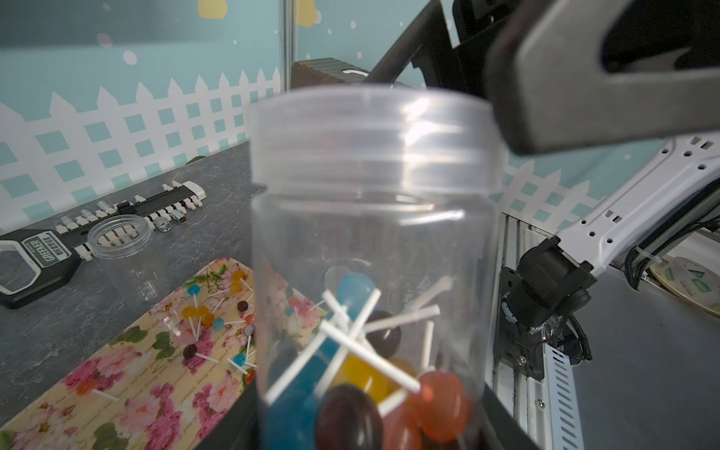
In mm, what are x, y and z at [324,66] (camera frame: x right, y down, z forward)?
(-93, -337, 597)

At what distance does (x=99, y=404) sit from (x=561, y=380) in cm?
58.2

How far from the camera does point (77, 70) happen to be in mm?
410

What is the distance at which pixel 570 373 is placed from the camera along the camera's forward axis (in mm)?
387

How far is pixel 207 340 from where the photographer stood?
0.321 m

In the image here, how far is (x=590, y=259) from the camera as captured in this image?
12.83 inches

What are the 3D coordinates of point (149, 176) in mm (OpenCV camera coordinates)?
(-479, -87, 563)

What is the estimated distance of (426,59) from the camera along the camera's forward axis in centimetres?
11.9

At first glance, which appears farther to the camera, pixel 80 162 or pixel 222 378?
pixel 80 162

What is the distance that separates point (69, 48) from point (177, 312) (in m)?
0.427

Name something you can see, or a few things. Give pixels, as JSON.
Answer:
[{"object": "clear ribbed plastic jar", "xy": [374, 234]}]

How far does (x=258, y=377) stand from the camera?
0.206 ft

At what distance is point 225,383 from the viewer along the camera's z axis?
0.956 ft

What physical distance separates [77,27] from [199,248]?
36.9 centimetres

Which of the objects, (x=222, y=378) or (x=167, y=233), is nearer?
(x=222, y=378)

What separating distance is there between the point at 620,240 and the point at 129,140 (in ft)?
2.742

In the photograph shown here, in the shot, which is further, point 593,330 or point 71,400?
point 593,330

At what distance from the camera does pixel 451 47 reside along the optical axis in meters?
0.118
